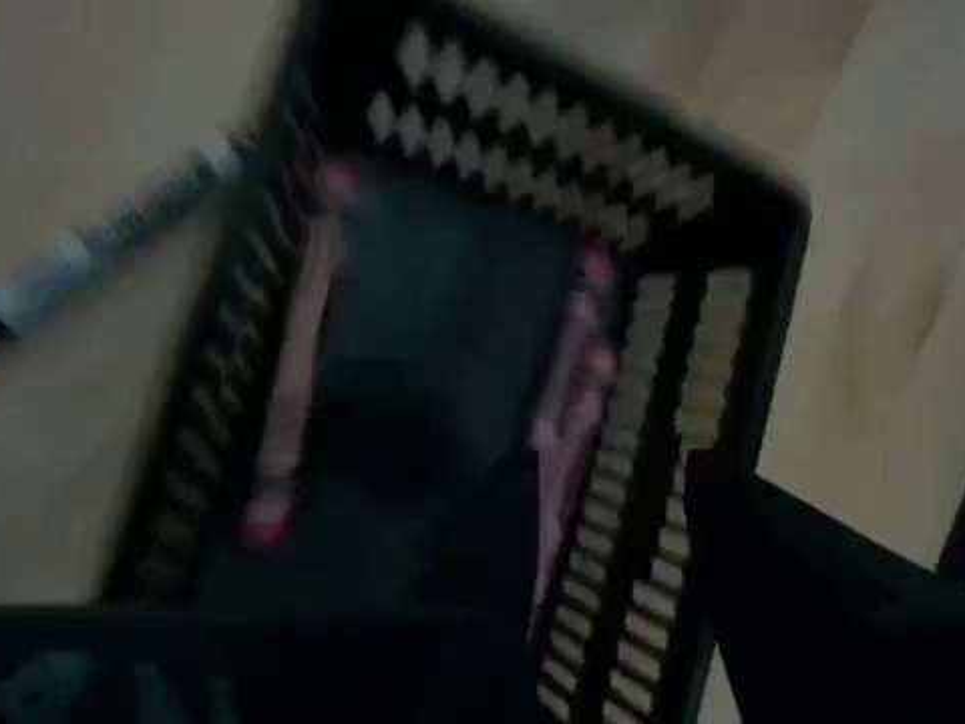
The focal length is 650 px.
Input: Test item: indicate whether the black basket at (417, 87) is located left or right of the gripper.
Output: left
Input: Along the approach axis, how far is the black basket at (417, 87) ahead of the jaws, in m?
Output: around 0.044 m
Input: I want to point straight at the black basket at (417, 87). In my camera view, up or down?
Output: up
